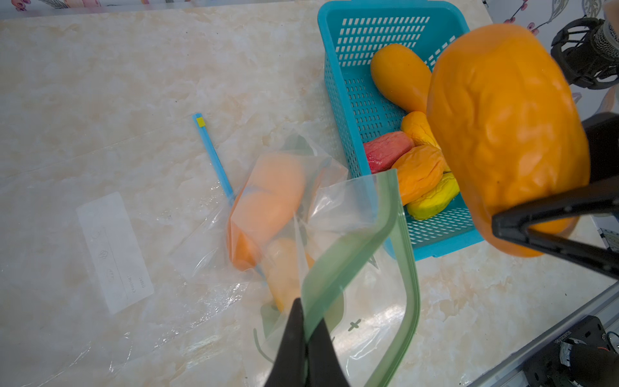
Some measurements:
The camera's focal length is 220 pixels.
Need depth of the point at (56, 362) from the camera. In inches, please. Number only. 9.7
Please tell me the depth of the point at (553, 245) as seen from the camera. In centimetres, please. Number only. 12.3
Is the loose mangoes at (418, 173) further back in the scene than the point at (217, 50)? nope
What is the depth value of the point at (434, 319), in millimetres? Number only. 349
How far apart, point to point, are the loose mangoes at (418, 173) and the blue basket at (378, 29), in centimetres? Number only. 23.2
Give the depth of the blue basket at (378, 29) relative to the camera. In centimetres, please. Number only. 35.6
